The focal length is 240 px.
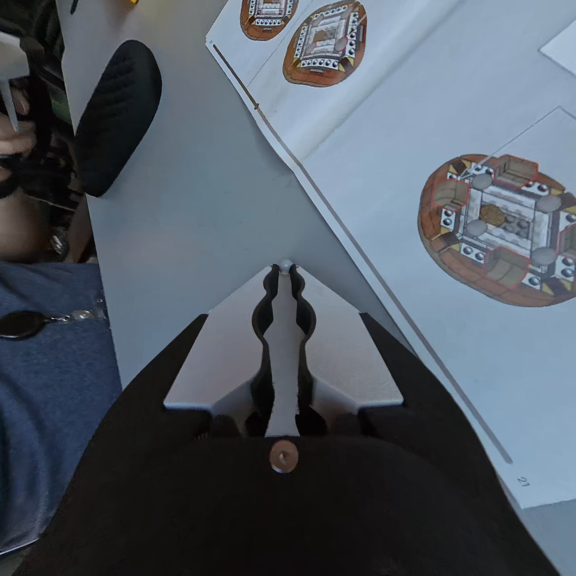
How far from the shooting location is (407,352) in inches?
3.09

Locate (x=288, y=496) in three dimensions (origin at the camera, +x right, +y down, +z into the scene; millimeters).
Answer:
(0, 39, 45)

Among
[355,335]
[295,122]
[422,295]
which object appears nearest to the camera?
[355,335]

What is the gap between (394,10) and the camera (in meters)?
0.12

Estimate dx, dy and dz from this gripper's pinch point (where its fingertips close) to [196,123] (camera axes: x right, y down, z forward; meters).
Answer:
(-0.084, -0.141, 0.073)

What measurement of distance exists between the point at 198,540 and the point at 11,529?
37.2cm

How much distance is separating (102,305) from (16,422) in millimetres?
130

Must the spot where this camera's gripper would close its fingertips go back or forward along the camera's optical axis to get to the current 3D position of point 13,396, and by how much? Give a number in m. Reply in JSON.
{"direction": "forward", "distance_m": 0.075}

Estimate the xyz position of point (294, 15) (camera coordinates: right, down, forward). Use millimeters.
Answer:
(5, -195, 172)

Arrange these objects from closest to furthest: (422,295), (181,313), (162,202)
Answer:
(422,295) → (181,313) → (162,202)

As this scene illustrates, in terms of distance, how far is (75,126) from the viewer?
400 mm

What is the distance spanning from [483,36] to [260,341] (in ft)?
0.56

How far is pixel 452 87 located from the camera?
117 millimetres

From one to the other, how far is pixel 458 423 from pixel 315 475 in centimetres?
3.9

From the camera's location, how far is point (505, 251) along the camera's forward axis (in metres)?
0.10

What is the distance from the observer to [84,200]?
461 mm

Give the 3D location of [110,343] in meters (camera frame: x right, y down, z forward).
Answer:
(-0.209, 0.065, 0.284)

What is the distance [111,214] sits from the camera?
0.30 metres

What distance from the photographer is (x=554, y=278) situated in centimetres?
9.4

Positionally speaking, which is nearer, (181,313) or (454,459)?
(454,459)

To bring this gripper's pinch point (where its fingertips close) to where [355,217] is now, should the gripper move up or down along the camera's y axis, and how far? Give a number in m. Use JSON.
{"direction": "up", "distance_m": 0.027}

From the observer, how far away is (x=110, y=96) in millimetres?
287

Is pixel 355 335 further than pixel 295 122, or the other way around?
pixel 295 122

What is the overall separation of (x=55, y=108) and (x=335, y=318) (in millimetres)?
1135

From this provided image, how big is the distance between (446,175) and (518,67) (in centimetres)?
4.9

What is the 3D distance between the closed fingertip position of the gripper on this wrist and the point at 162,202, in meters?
0.17

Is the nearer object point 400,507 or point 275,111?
point 400,507
